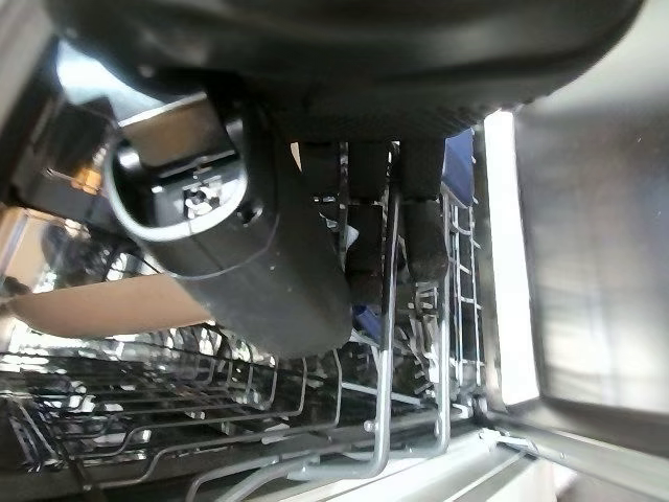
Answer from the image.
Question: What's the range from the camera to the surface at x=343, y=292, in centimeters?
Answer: Depth: 9.8 cm.

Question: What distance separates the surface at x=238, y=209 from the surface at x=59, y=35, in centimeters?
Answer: Roughly 3.2 cm in a straight line.

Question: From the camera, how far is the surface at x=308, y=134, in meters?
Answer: About 0.071 m.

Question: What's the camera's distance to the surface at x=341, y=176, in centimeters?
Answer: Roughly 13.5 cm.

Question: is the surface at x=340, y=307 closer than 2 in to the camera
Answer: no

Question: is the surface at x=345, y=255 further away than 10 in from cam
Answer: no

